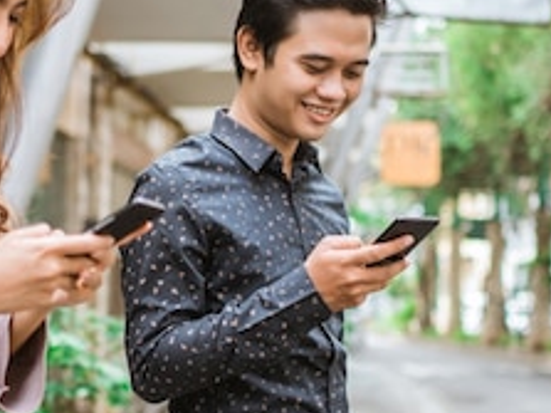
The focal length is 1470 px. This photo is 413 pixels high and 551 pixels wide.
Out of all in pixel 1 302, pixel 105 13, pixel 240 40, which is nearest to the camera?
pixel 1 302

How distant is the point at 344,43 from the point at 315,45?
2.1 inches

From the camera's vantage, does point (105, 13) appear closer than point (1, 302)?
No

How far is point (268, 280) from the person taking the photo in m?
2.40

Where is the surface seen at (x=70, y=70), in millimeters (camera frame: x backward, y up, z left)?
(-5702, 526, 795)

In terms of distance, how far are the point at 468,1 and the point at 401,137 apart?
11.5 meters

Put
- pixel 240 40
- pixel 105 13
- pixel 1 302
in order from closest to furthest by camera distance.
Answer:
pixel 1 302 → pixel 240 40 → pixel 105 13

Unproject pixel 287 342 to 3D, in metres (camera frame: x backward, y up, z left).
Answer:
(-2.28, -0.21, -0.02)

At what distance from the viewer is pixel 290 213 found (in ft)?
8.24

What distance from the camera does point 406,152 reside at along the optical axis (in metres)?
22.6

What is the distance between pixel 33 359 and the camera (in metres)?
2.10

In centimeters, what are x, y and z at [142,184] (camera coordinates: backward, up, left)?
(-246, 4, 22)

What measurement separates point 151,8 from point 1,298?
1139cm

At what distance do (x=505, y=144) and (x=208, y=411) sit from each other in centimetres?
3119

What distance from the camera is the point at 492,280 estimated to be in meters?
42.3

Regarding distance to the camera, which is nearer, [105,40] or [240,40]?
[240,40]

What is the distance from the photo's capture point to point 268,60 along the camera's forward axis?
2.51 metres

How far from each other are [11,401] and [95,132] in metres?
14.2

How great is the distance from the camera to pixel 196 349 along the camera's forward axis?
2258mm

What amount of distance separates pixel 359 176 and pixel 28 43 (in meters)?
20.1

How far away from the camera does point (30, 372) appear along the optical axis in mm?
2091

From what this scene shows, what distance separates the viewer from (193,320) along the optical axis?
2.34m
